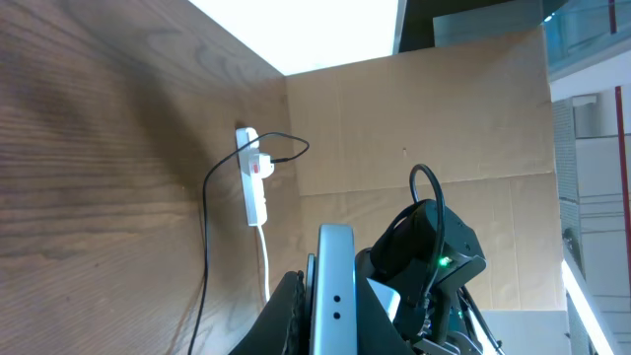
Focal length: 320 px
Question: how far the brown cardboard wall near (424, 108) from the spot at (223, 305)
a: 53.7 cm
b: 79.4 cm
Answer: b

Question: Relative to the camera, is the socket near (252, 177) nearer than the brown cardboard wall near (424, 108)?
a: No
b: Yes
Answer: b

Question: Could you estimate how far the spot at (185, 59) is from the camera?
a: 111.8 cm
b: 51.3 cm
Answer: b

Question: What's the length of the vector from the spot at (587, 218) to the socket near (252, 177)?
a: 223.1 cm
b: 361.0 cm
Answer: b

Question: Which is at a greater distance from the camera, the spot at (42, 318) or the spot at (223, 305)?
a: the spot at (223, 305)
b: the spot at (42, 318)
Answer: a

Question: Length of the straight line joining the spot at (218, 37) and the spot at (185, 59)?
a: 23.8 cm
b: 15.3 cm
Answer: b

